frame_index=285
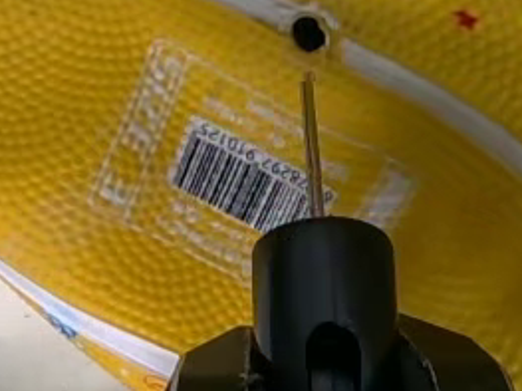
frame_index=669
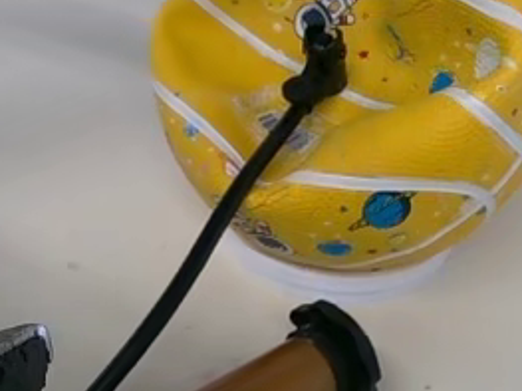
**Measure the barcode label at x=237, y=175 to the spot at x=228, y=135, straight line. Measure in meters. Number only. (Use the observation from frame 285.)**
0.007

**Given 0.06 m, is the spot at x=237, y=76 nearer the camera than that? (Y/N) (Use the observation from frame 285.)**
N

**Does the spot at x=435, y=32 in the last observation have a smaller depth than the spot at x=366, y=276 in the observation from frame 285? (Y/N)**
N

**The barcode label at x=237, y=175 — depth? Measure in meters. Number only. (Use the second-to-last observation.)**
0.140

